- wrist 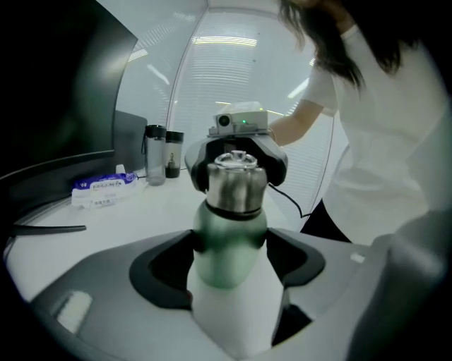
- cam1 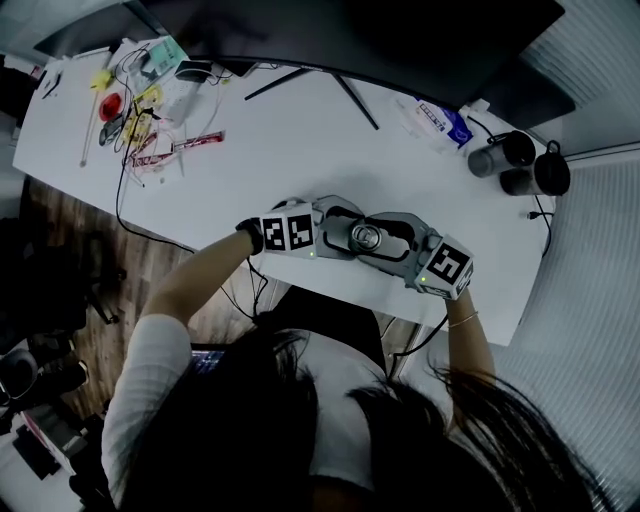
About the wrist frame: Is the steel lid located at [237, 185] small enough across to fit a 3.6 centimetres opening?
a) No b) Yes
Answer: a) No
